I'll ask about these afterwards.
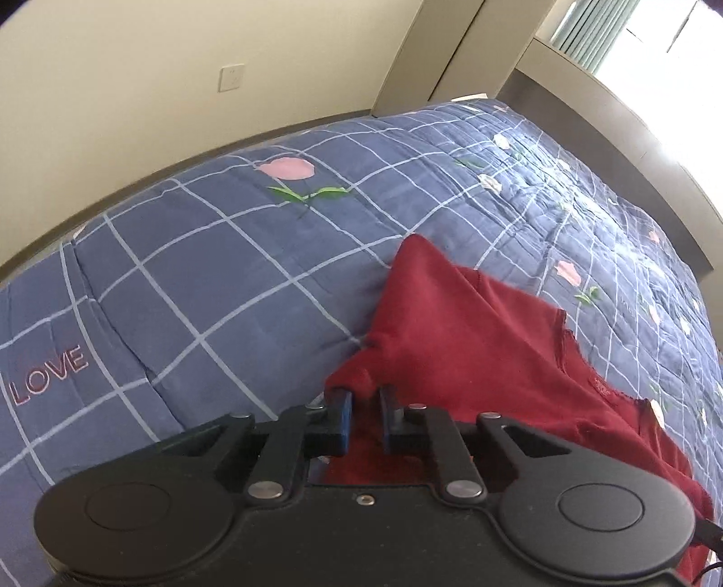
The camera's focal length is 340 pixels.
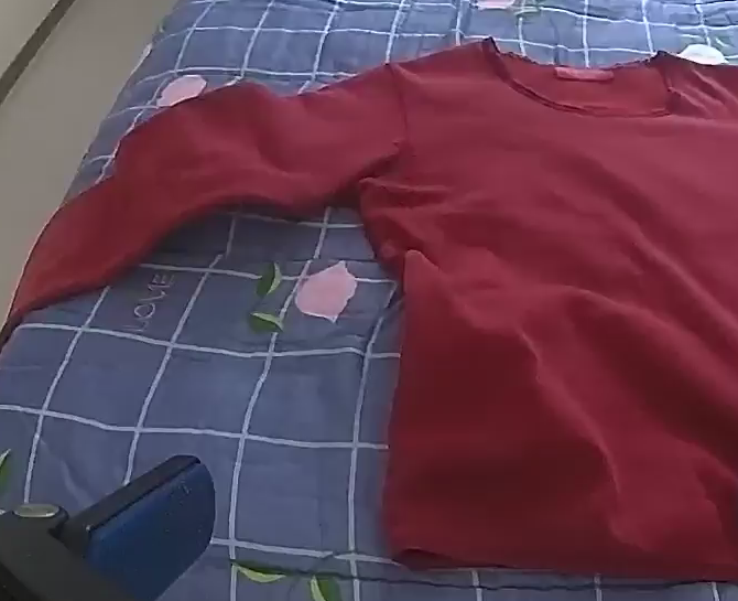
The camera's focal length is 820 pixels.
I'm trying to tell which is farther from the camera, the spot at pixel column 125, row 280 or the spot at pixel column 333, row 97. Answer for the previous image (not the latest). spot at pixel column 333, row 97
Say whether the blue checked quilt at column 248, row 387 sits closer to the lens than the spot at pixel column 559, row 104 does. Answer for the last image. yes
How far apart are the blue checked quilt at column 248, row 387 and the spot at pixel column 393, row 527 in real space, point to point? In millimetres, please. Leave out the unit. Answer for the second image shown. 139
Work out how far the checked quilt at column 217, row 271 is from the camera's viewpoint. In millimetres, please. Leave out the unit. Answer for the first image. 190
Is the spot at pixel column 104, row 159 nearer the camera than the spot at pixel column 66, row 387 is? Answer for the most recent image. no
